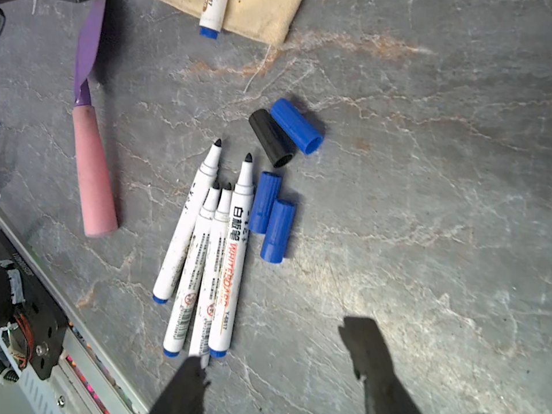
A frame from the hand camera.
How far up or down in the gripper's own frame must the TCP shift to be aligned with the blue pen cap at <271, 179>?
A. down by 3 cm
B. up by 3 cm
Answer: A
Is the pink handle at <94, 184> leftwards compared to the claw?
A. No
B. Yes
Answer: B
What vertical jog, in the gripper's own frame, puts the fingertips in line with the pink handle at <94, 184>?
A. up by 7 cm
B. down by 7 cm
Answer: B
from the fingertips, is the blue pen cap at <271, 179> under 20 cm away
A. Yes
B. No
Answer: A
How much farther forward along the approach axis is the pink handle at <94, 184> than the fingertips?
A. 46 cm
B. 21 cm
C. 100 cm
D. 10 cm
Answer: B
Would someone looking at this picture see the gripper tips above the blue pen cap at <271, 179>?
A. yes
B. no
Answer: B
